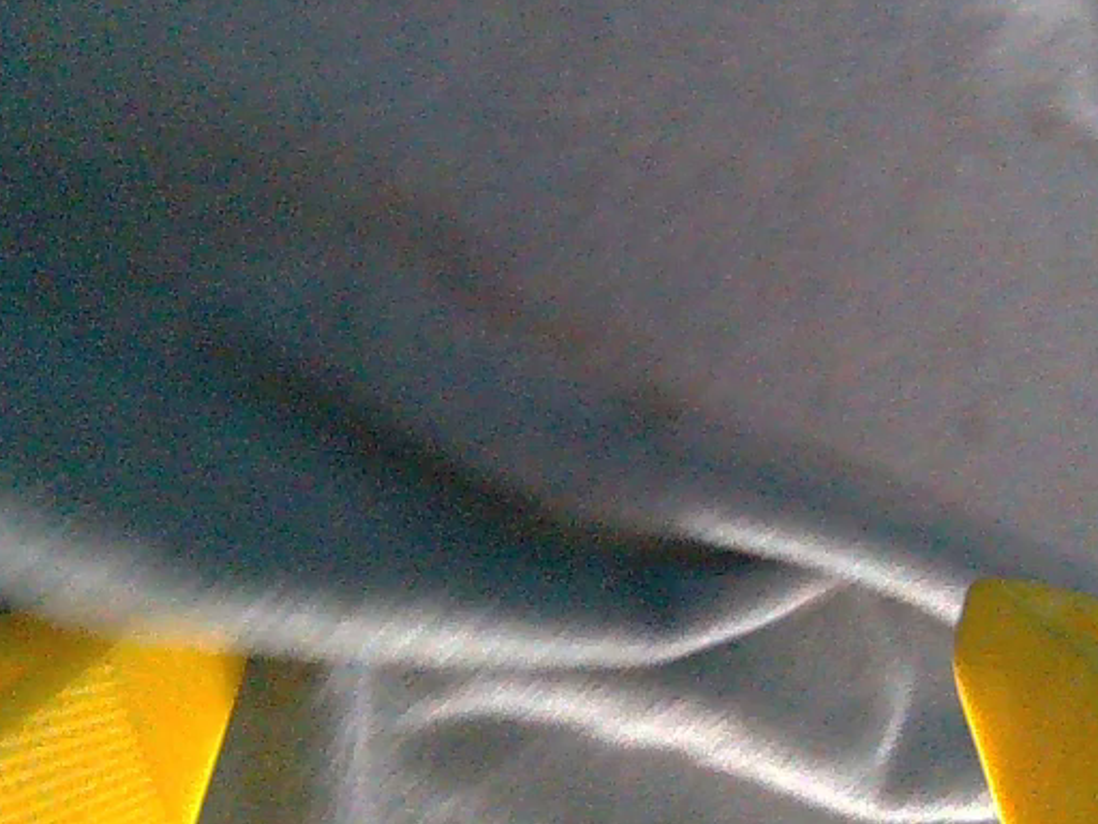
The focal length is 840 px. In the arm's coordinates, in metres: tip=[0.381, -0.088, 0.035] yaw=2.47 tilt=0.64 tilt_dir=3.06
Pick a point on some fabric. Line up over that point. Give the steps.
Fabric: pixel (530, 269)
Going straight down, the gripper lands at: (510, 548)
Error right in the picture ~ 0.004 m
Error up in the picture ~ 0.037 m
Picture right, in the arm's axes = (cos(yaw), sin(yaw)) = (cos(2.47), sin(2.47)) = (-0.783, 0.622)
Picture up, in the arm's axes = (-sin(yaw), cos(yaw)) = (-0.622, -0.783)
Move = error right * picture right + error up * picture up = 0.004 * (-0.783, 0.622) + 0.037 * (-0.622, -0.783) = (-0.026, -0.026) m
New position = tip + move = (0.381, -0.088) + (-0.026, -0.026) = (0.355, -0.114) m
Length of the move = sqrt((-0.026)**2 + (-0.026)**2) = 0.037 m
Lined up already (within 0.02 m)? 0.037 >= 0.02, so no
